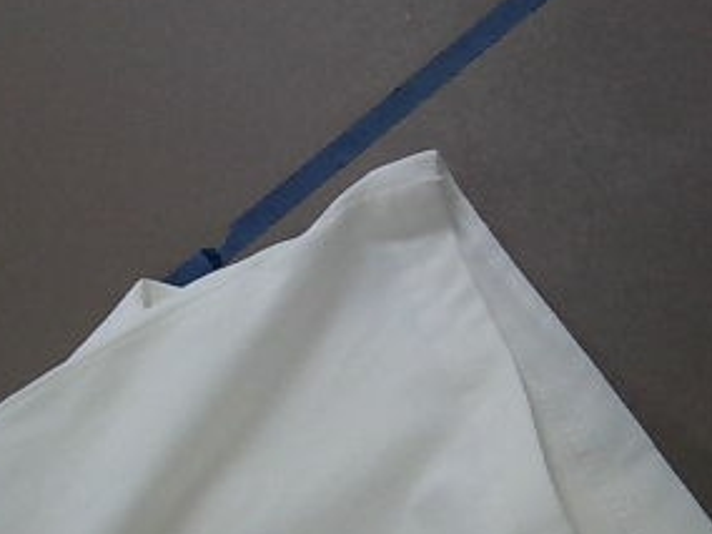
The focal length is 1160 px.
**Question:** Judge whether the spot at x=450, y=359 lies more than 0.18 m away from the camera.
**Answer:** Yep

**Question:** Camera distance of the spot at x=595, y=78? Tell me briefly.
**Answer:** The spot at x=595, y=78 sits about 0.347 m away.

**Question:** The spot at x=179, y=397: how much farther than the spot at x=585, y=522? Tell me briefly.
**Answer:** Around 0.047 m deeper.

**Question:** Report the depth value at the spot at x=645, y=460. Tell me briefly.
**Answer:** Looks like 0.290 m.

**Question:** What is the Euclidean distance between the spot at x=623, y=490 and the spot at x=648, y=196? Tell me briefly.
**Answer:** Just about 0.085 m.

